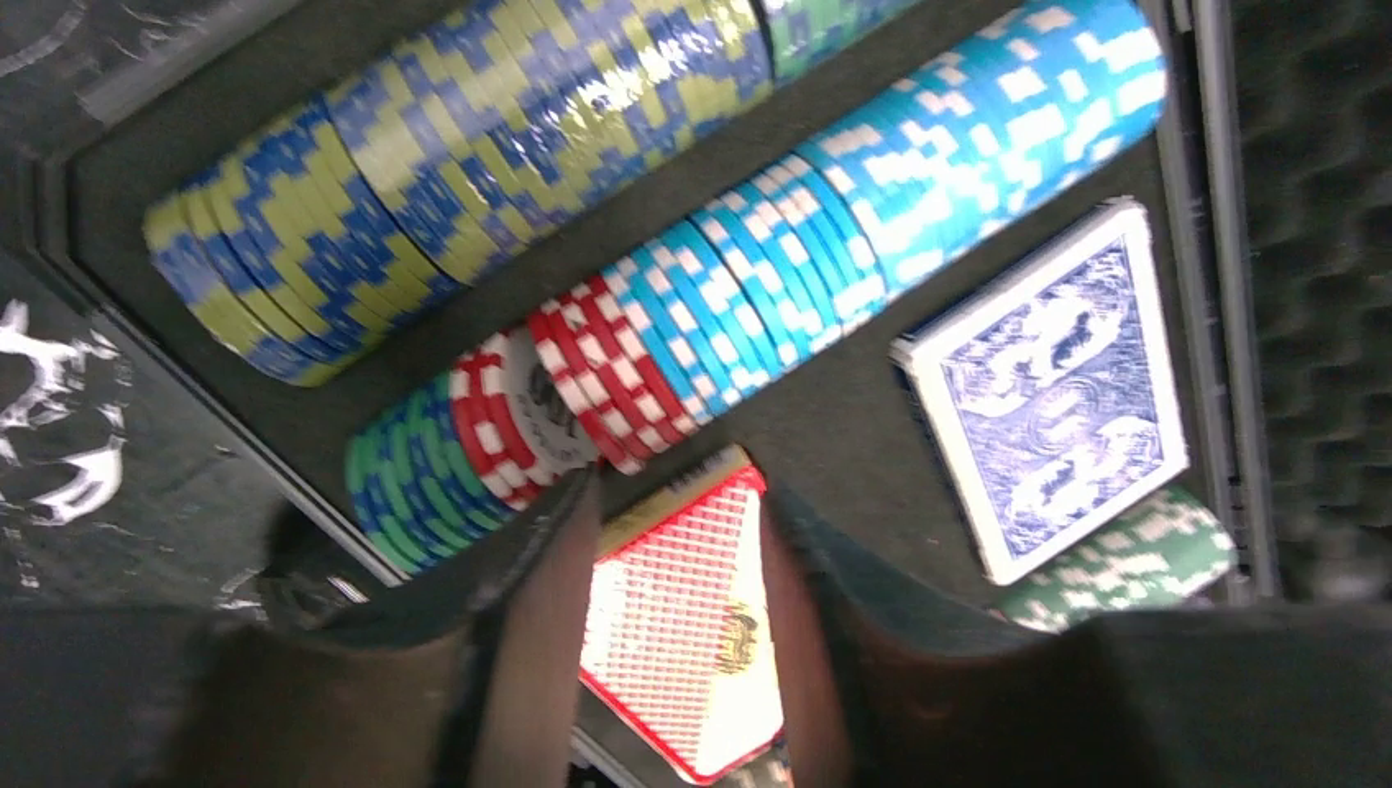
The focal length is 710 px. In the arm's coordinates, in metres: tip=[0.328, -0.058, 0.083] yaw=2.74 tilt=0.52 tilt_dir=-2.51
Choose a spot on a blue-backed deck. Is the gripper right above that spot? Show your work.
Blue-backed deck: at (1051, 394)
Where the gripper would land: (655, 454)
Gap right in the image ≈ 0.101 m
Gap up in the image ≈ 0.006 m
Image right, in the arm's axes = (cos(yaw), sin(yaw)) = (cos(2.74), sin(2.74)) = (-0.920, 0.391)
Image up, in the arm's axes = (-sin(yaw), cos(yaw)) = (-0.391, -0.920)
Move = gap right · image right + gap up · image up = 0.101 · (-0.920, 0.391) + 0.006 · (-0.391, -0.920) = (-0.095, 0.034) m
Target = tip + move = (0.328, -0.058) + (-0.095, 0.034) = (0.233, -0.024) m
Distance to move = √((-0.095)² + 0.034²) = 0.101 m
Lined up (within 0.02 m)? 0.101 ≥ 0.02, so no
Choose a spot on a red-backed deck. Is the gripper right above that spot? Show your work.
Red-backed deck: at (690, 659)
Where the gripper would land: (655, 454)
Gap right in the image ≈ 0.007 m
Gap up in the image ≈ -0.057 m
Image right, in the arm's axes = (cos(yaw), sin(yaw)) = (cos(2.74), sin(2.74)) = (-0.920, 0.391)
Image up, in the arm's axes = (-sin(yaw), cos(yaw)) = (-0.391, -0.920)
Move = gap right · image right + gap up · image up = 0.007 · (-0.920, 0.391) + (-0.057) · (-0.391, -0.920) = (0.016, 0.055) m
Target = tip + move = (0.328, -0.058) + (0.016, 0.055) = (0.344, -0.003) m
Distance to move = √(0.016² + 0.055²) = 0.057 m
Lined up (within 0.02 m)? 0.057 ≥ 0.02, so no
